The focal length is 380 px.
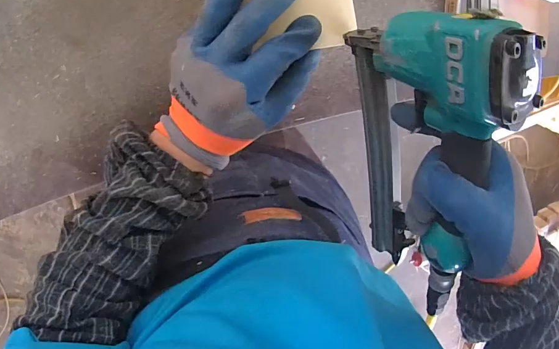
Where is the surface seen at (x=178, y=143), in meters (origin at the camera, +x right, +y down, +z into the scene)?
(-0.085, -0.027, 0.316)

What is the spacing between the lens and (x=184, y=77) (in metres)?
0.284

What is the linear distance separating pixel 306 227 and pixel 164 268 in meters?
0.150

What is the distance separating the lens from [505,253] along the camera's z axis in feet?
0.715

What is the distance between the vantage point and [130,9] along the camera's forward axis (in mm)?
416

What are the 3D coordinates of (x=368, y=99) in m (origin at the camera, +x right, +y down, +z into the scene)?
(0.072, -0.061, 0.297)

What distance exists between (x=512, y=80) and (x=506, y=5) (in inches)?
21.00

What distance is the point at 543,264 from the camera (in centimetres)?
22.9

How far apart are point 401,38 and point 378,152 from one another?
0.118 metres

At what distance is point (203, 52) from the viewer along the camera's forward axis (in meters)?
0.269

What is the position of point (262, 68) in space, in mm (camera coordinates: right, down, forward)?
(-11, -77, 269)

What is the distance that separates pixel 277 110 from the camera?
12.21 inches

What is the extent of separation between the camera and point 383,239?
36.1 centimetres

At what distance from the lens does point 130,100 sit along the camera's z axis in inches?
18.12

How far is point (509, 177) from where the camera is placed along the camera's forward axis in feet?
0.748
